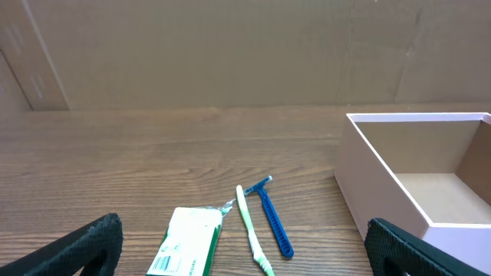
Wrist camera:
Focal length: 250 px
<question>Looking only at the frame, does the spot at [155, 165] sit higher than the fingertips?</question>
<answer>yes</answer>
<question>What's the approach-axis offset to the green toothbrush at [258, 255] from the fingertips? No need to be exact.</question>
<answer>107 millimetres</answer>
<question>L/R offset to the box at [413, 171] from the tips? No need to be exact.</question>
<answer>255 millimetres to the right</answer>
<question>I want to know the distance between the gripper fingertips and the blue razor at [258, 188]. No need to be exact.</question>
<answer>257 millimetres</answer>
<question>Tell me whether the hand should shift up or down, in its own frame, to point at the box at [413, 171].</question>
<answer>down</answer>
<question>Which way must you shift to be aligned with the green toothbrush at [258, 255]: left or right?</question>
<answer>right</answer>
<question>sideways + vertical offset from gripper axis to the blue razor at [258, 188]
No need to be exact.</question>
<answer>17 millimetres to the right; 143 millimetres down</answer>
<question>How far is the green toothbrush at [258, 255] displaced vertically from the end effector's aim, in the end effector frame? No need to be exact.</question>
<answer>149 millimetres down</answer>
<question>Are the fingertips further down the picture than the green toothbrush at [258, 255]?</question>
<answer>no</answer>
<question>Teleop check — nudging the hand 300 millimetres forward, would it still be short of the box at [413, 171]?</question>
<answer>no</answer>
